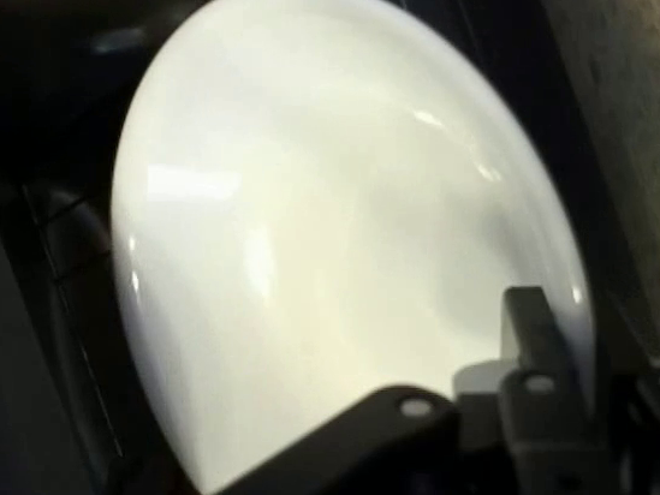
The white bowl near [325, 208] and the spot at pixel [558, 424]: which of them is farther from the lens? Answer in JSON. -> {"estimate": "white bowl near [325, 208]"}
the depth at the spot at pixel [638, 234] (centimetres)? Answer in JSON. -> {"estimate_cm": 28.1}
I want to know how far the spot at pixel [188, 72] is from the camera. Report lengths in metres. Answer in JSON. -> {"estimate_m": 0.193}
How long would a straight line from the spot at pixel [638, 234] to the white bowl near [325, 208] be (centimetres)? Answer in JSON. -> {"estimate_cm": 13.0}
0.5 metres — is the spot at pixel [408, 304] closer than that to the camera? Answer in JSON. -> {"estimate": true}
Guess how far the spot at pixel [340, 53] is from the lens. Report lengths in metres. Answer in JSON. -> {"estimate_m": 0.172}
